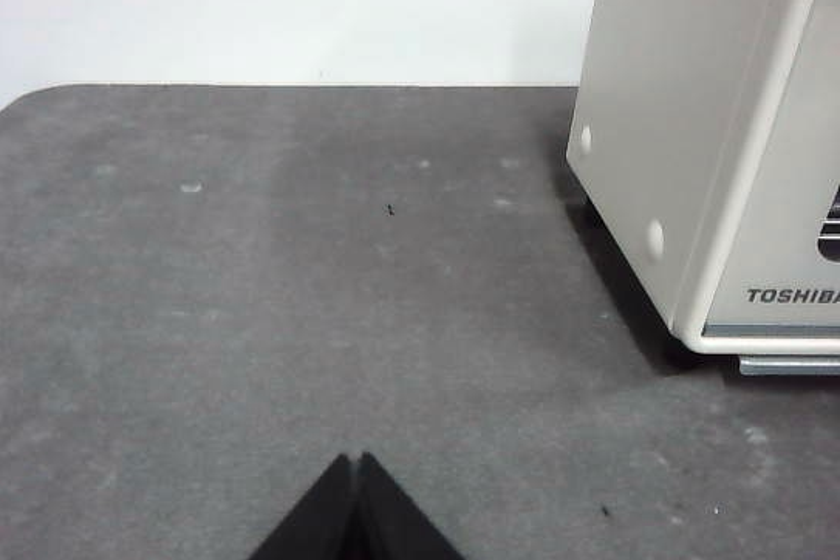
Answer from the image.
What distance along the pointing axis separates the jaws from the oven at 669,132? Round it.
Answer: 21 centimeters
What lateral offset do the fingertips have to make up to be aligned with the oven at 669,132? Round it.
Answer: 14 centimeters right
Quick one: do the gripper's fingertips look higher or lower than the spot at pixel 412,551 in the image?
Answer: higher
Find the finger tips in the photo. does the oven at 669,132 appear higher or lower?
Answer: higher
